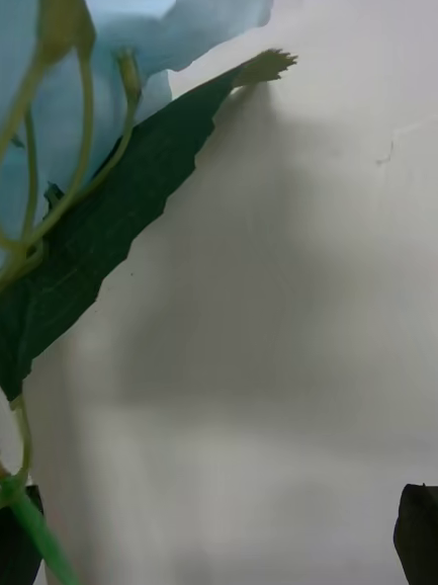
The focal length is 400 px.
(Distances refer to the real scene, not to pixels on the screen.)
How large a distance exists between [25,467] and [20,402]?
0.078 feet

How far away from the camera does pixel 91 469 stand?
143 millimetres

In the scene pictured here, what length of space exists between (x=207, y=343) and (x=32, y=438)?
7.6 centimetres

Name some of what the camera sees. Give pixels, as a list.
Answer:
- blue flower (133,36)

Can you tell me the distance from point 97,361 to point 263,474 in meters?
0.069

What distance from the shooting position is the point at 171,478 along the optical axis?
138 millimetres

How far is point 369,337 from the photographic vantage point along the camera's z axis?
125 mm

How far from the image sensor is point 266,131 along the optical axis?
0.420ft

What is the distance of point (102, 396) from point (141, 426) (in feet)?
0.057

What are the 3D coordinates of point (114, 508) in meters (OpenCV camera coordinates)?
(-0.038, 0.079, 0.142)

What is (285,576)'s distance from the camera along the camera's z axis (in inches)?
5.22

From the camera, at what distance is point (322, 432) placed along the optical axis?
0.422 ft

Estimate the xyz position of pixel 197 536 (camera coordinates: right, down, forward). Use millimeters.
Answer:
(-7, 86, 137)

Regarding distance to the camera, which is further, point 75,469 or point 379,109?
point 75,469

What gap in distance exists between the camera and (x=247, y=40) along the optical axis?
128 mm

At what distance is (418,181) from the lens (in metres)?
0.121
